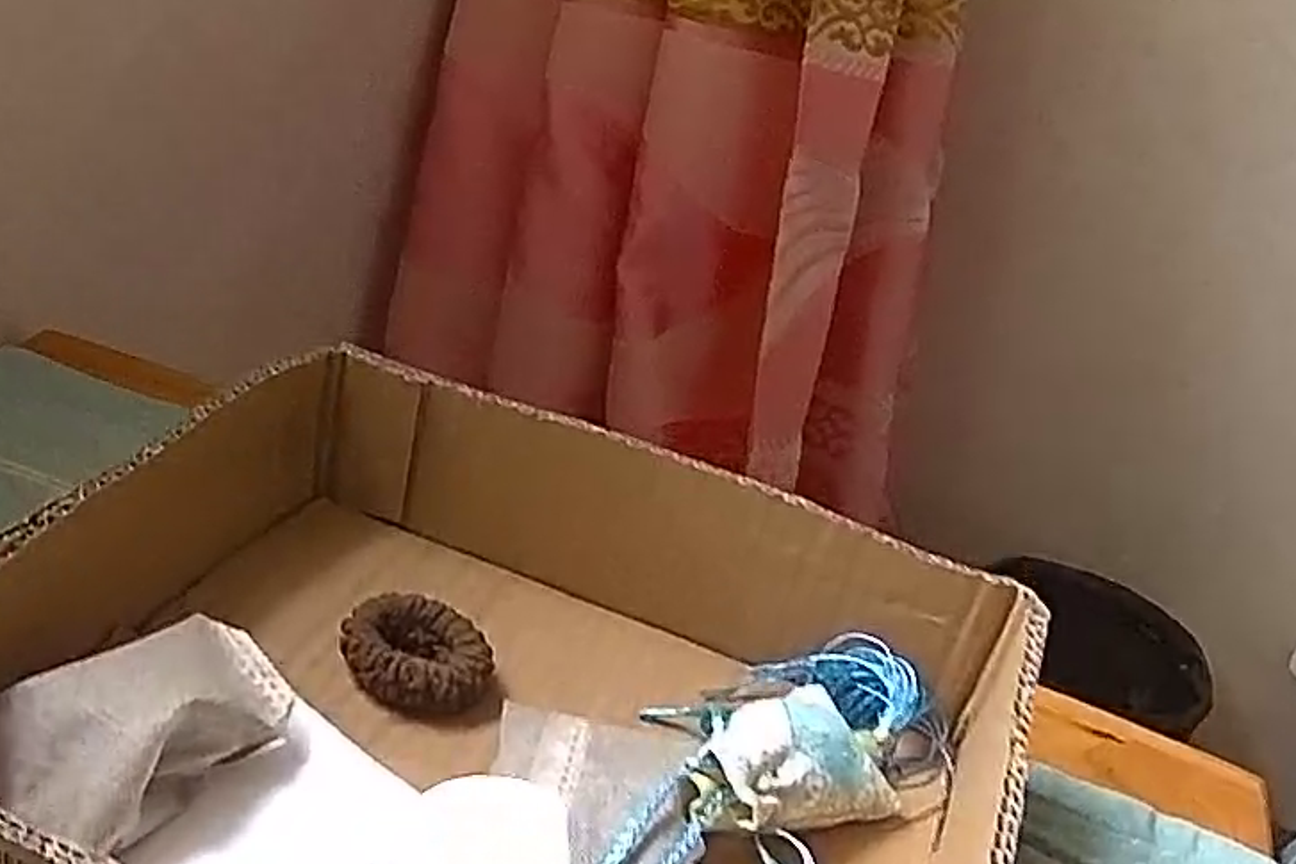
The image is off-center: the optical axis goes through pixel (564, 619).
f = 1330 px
Operator: I need the 3D location of the brown scrunchie in the camera's coordinate frame (x right, y down, z forward). What is it in cm?
Robot: (-2.5, 1.5, 39.8)
